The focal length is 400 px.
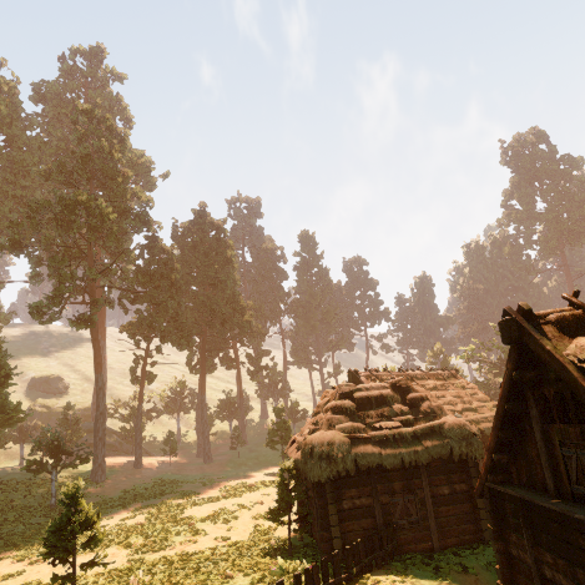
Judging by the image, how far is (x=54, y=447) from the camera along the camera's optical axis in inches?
1053

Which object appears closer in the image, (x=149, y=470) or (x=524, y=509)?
(x=524, y=509)

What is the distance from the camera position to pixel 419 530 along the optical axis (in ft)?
45.9

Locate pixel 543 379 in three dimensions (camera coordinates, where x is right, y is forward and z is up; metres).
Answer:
(5.82, 9.07, -2.06)

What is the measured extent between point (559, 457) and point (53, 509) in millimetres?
29545

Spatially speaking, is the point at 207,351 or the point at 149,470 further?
the point at 207,351

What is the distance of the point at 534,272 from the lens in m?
72.9

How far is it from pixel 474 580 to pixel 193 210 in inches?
1810

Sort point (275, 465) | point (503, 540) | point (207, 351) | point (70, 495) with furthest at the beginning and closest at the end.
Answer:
1. point (207, 351)
2. point (275, 465)
3. point (70, 495)
4. point (503, 540)

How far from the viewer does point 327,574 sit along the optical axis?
10218 millimetres

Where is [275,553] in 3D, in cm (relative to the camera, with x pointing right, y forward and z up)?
(-64, 1407, -975)

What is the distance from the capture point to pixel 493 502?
11.1 m

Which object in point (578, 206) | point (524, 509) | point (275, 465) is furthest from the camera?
point (578, 206)

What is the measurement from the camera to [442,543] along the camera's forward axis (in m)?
13.9

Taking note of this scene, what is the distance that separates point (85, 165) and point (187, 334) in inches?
743

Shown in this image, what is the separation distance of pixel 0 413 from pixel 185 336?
16.4m

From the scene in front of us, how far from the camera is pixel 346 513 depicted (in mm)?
13869

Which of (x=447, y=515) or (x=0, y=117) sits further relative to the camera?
(x=0, y=117)

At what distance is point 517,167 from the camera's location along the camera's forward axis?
7933cm

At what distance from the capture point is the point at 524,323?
8.66 metres

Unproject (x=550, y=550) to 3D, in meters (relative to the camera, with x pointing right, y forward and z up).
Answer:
(5.93, 8.62, -5.94)

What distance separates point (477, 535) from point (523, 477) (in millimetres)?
5862

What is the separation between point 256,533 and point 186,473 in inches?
903
